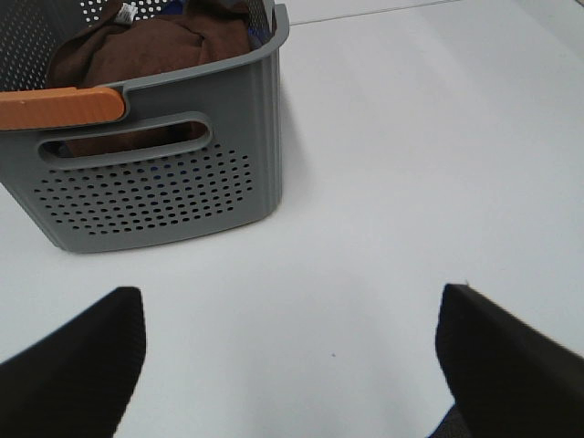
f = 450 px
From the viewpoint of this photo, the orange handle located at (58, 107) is 28.0 cm away.
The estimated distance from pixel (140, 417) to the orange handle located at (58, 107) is 22.9 cm.
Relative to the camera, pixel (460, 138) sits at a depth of 53.1 cm.
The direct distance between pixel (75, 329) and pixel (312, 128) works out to 47.6 cm.
